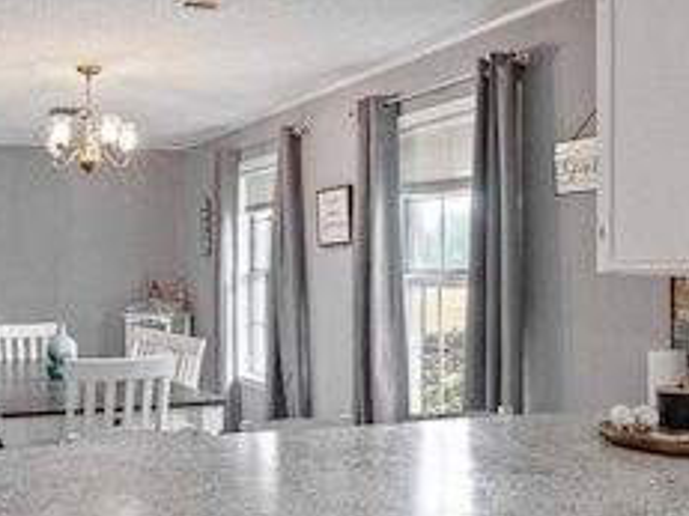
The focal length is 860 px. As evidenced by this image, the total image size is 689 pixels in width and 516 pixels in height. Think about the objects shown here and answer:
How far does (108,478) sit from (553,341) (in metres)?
2.23

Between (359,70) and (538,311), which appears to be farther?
(359,70)

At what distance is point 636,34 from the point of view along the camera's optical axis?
9.00ft

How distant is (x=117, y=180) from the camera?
6956mm

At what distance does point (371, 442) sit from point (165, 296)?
16.2ft

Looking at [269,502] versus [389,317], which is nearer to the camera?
[269,502]

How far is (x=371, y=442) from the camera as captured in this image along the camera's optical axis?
2338 millimetres

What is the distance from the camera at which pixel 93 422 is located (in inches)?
137

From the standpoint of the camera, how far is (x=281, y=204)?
5424 mm

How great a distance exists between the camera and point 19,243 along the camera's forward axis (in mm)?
6537

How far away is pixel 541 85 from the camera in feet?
12.0

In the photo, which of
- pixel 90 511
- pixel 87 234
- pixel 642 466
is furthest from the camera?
pixel 87 234

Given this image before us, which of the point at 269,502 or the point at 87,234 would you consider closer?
the point at 269,502

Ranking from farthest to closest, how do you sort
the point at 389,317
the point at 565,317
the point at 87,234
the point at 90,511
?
1. the point at 87,234
2. the point at 389,317
3. the point at 565,317
4. the point at 90,511

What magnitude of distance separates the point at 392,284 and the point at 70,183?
3.41 metres

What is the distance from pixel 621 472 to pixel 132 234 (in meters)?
5.45

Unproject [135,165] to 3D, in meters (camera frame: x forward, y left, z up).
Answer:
(7.02, 1.75, 0.78)

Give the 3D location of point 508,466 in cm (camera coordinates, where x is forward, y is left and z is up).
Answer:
(215, -35, -48)

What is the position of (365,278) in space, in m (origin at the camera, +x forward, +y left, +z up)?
(4.57, -0.07, -0.10)

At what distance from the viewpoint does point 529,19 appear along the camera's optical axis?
3.70m

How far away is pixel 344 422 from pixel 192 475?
9.69ft

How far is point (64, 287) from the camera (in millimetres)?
6714

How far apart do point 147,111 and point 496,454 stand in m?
3.82
